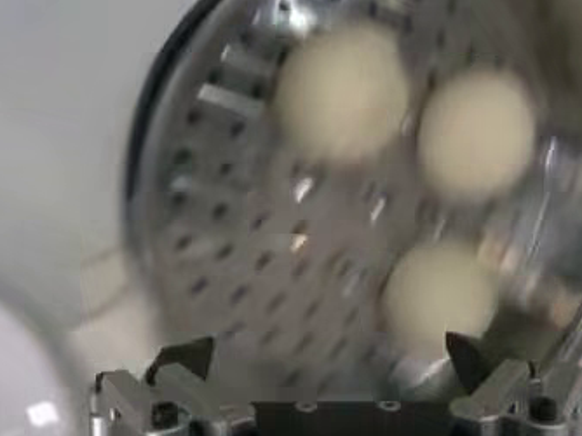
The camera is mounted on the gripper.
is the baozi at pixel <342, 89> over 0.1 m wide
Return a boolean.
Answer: False
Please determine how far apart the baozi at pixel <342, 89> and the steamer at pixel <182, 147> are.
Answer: 0.091 m
